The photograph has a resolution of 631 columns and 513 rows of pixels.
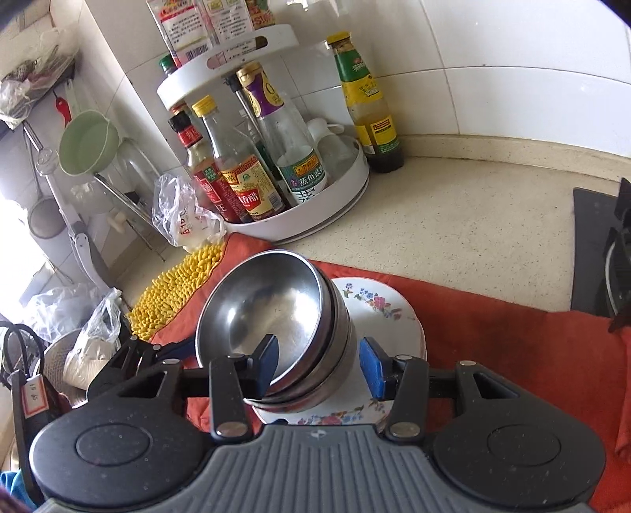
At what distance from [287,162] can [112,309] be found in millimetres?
426

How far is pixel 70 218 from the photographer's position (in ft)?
1.694

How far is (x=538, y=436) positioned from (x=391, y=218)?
0.392 m

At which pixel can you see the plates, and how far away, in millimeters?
[374, 304], 281 millimeters

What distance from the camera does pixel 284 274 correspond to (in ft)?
0.653

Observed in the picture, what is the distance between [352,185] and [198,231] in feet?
0.910

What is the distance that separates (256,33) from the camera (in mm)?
292

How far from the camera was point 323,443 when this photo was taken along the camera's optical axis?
0.053m

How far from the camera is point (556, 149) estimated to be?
1.042 feet

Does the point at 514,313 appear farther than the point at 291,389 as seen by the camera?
Yes

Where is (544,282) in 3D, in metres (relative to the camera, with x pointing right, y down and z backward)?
(0.239, 0.010, -0.242)

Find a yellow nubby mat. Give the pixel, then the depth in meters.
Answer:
(173, 284), 0.502 meters

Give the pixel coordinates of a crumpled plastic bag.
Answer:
[181, 213]

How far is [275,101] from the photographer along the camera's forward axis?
33.6cm

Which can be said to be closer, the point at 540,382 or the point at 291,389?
the point at 291,389

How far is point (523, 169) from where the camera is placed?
0.372 m

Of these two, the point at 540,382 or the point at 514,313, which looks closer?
the point at 540,382

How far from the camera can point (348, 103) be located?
439 millimetres

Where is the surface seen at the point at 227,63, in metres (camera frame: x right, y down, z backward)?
(-0.117, -0.273, -0.299)

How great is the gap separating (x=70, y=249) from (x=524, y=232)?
97.9 cm

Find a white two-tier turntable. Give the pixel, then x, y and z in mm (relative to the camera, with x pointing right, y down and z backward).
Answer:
(315,221), at (-2, -79, -446)

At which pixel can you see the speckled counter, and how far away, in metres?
[453, 221], 0.360 metres
